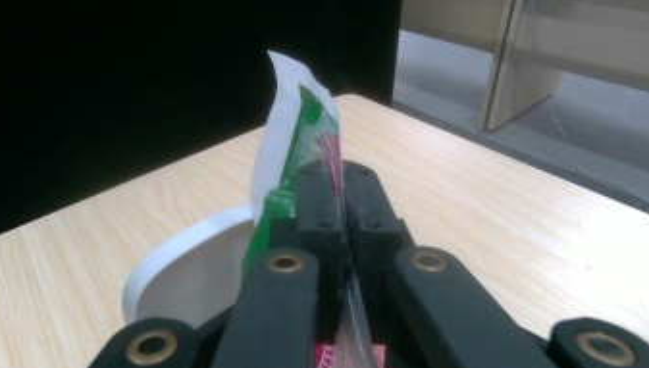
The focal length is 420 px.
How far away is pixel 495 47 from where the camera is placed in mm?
1688

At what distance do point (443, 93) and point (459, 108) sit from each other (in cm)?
18.1

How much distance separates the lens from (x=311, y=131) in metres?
0.130

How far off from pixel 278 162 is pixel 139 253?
312mm

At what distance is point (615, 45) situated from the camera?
1446 millimetres

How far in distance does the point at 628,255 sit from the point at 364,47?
1.024 meters

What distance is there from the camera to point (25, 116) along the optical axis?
0.594 metres

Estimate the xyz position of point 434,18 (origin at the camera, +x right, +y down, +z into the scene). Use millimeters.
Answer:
(467, -711, 1803)

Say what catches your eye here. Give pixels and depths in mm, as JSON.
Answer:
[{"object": "white bowl", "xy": [176, 253], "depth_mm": 146}, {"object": "bag", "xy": [295, 128], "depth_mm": 132}]

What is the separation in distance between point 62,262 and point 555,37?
170.0 cm

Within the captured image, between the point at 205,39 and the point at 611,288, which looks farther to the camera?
the point at 205,39

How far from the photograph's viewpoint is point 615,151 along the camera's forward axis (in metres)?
1.798

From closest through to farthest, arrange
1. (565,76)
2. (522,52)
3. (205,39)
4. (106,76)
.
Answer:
(106,76), (205,39), (522,52), (565,76)

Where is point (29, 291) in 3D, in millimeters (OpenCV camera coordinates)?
(-259, 95, 351)

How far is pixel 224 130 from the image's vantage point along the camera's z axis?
86.5 cm

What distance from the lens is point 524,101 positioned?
6.451ft

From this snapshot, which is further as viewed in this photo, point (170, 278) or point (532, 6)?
point (532, 6)

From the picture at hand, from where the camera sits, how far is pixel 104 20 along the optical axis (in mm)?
612
